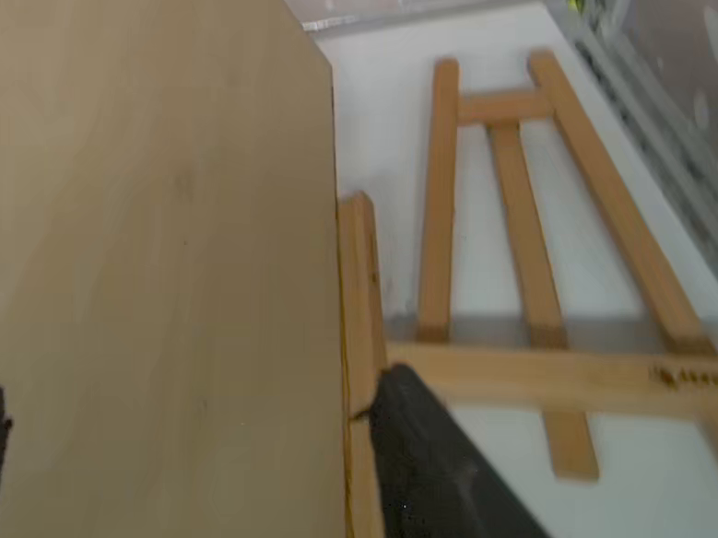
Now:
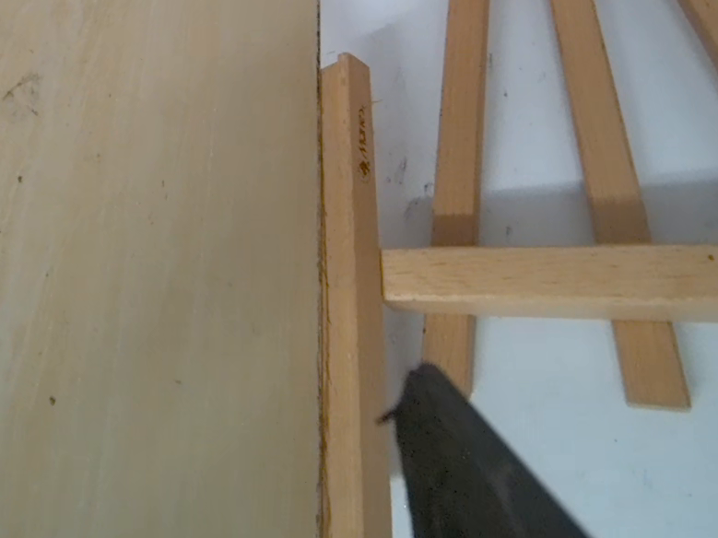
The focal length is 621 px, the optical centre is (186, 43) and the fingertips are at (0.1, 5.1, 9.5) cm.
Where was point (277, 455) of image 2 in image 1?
[321, 487]
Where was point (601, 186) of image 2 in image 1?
[535, 314]
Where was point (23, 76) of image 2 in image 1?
[186, 169]
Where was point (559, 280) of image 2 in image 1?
[506, 372]
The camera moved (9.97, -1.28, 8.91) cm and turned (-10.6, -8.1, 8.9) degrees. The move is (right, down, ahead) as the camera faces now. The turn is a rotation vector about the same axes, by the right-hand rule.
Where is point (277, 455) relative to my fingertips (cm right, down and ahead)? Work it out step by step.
Same point in image 1: (321, 487)
Lens distortion: small
With the camera's turn undone = (321, 487) rotated by (10.6, 8.1, -8.9) degrees = (453, 318)
Parallax in x = 453 - 277 = 176 px
Pixels from centre = 453 - 186 = 267 px
Depth = (focal length × move right - pixels from centre × move ahead) / parallax = (621 × 9.97 - 267 × 8.91) / 176 = (6191.37 - 2378.97) / 176 = 3812.4 / 176 = 21.7 cm
Right of the camera ≈ 3.2 cm
Down from the camera ≈ 13.5 cm
Offset = (right, down, depth) - fingertips = (3.2, 13.5, 21.7) - (0.1, 5.1, 9.5) = (3.1, 8.4, 12.2) cm
Between the fingers? no
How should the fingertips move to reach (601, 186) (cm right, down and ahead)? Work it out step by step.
Same point in image 1: (535, 314)
Lens distortion: small
With the camera's turn undone = (535, 314) rotated by (10.6, 8.1, -8.9) degrees = (669, 141)
Parallax in x = 669 - 601 = 68 px
Pixels from centre = 669 - 186 = 483 px
Depth = (focal length × move right - pixels from centre × move ahead) / parallax = (621 × 9.97 - 483 × 8.91) / 68 = (6191.37 - 4303.53) / 68 = 1887.84 / 68 = 27.8 cm
Right of the camera ≈ 18.6 cm
Down from the camera ≈ 6.0 cm
Offset = (right, down, depth) - fingertips = (18.6, 6.0, 27.8) - (0.1, 5.1, 9.5) = (18.5, 0.9, 18.3) cm
Between the fingers? no
